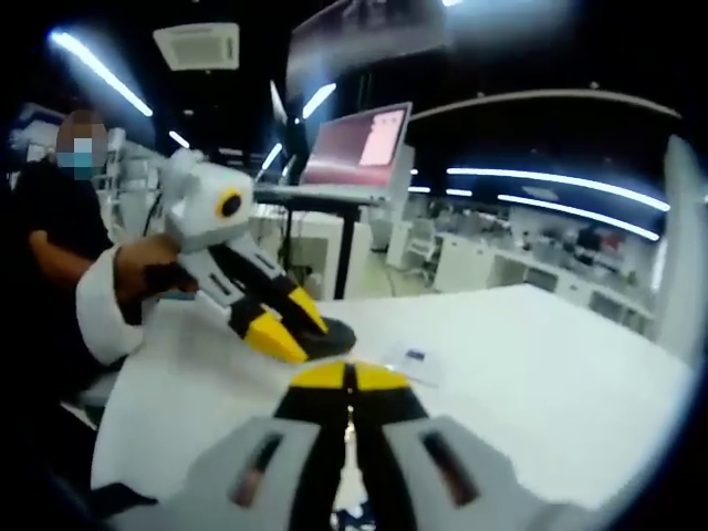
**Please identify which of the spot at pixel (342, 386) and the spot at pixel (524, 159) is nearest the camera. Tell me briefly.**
It looks like the spot at pixel (342, 386) is nearer.

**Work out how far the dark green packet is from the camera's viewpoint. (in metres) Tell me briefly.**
I can't tell, because I don't see any dark green packet.

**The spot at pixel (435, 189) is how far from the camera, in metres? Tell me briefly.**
5.01 m or so.

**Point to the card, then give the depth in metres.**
(415, 356), 0.26 m

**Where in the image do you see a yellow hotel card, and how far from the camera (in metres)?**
I'd need a view that shows the yellow hotel card, and this one doesn't.

